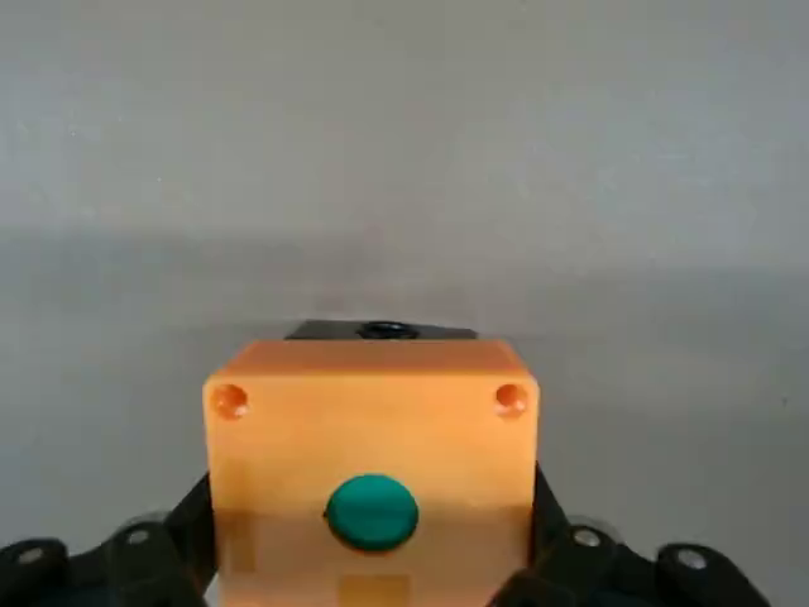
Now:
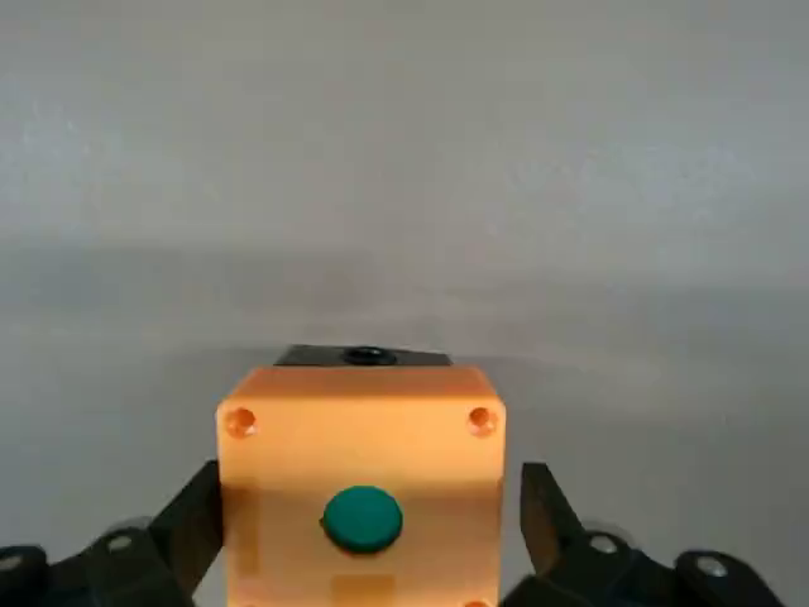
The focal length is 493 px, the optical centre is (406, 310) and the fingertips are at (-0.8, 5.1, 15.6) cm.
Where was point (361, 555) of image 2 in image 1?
[371, 553]
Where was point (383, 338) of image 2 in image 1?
[403, 313]
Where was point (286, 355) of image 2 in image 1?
[295, 331]
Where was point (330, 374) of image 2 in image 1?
[337, 347]
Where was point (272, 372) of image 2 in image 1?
[270, 345]
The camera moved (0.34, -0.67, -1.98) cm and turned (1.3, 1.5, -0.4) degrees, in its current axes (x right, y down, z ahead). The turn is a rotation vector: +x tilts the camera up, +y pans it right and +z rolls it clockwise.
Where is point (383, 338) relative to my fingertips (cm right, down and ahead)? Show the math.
Same point in image 1: (403, 313)
Lens distortion: small
With the camera's turn undone = (403, 313) rotated by (-1.3, -1.5, 0.4) degrees = (390, 324)
Shift in y = 324 - 338 = -14 px
Pixels from centre = 324 - 310 = 14 px
Depth = (focal length * move down - pixels from centre * move ahead) / shift = (493 * (-0.67) - 14 * (-1.98)) / (-14) = (-330.31 - (-27.72)) / (-14) = -302.59 / (-14) = 21.6 cm
Right of the camera = (x - centre x) * depth / focal length = (383 - 406) * 21.6 / 493 = -1.0 cm
Down from the camera = (y - centre y) * depth / focal length = (338 - 310) * 21.6 / 493 = 1.2 cm
From the fingertips = (right, down, depth) - fingertips = (-1.0, 1.2, 21.6) - (-0.8, 5.1, 15.6) = (-0.2, -3.9, 6.0) cm
Would closing now pinch that exact spot? no
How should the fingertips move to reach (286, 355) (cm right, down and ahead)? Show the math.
Same point in image 1: (295, 331)
Lens distortion: small, but there's too little parallax to triangulate reliably
Depth by eye ~ 20.2 cm
Right of the camera = (x - centre x) * depth / focal length = (286 - 406) * 20.2 / 493 = -4.9 cm
Down from the camera = (y - centre y) * depth / focal length = (355 - 310) * 20.2 / 493 = 1.8 cm
From the fingertips = (right, down, depth) - fingertips = (-4.9, 1.8, 20.2) - (-0.8, 5.1, 15.6) = (-4.1, -3.3, 4.6) cm
Would closing now pinch that exact spot? no
